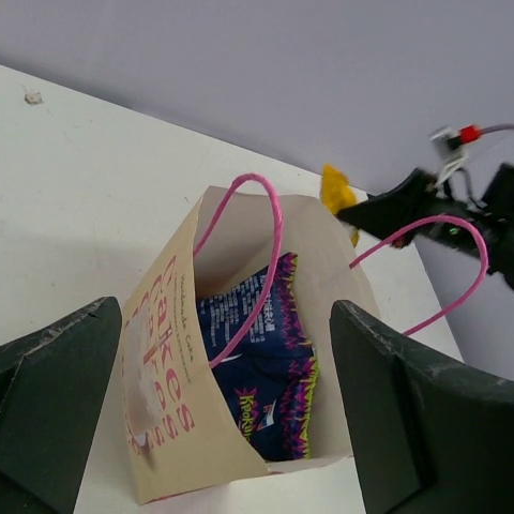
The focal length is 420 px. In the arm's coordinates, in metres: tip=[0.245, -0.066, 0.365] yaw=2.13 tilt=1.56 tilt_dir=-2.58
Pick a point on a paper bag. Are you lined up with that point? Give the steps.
Paper bag: pixel (187, 444)
Going straight down, the gripper lands at: (37, 482)
Offset right in the picture ≈ 0.068 m
Offset up in the picture ≈ 0.003 m
Picture right, in the arm's axes = (cos(yaw), sin(yaw)) = (cos(2.13), sin(2.13)) = (-0.531, 0.848)
Picture up, in the arm's axes = (-sin(yaw), cos(yaw)) = (-0.848, -0.531)
Move = offset right × picture right + offset up × picture up = 0.068 × (-0.531, 0.848) + 0.003 × (-0.848, -0.531) = (-0.039, 0.056) m
Goal = tip + move = (0.245, -0.066) + (-0.039, 0.056) = (0.206, -0.010) m
Length of the move = √((-0.039)² + 0.056²) = 0.068 m
Lined up (within 0.02 m)? 0.068 ≥ 0.02, so no
